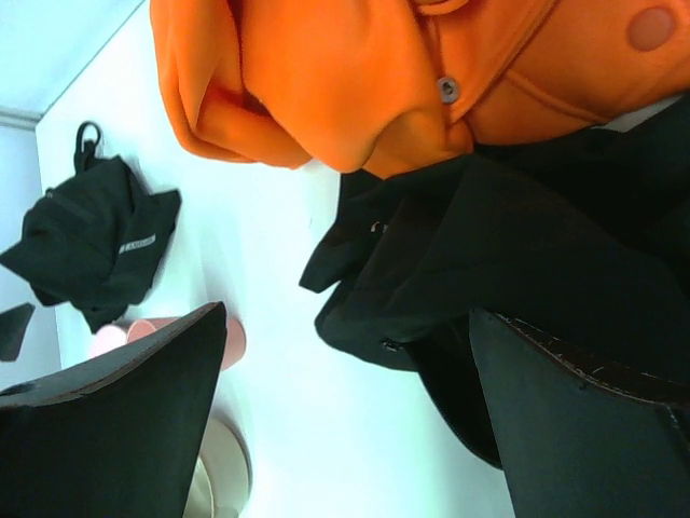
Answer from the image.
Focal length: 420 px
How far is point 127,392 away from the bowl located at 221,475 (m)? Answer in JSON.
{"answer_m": 0.418}

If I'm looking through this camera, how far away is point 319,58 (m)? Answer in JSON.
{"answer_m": 0.205}

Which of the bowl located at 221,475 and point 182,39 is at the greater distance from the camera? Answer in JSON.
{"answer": "bowl located at 221,475"}

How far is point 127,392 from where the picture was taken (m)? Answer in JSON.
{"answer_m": 0.085}

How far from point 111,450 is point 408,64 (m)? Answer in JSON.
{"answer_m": 0.168}

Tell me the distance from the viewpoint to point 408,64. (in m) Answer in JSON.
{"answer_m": 0.176}

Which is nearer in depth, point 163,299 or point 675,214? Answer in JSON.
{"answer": "point 675,214"}

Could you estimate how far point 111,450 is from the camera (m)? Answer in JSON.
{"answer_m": 0.080}

